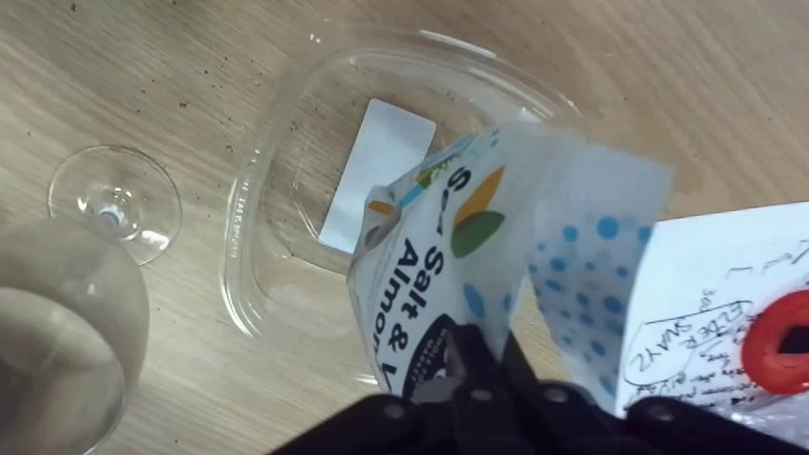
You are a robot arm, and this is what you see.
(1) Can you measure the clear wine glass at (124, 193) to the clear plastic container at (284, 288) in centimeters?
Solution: 11.8 cm
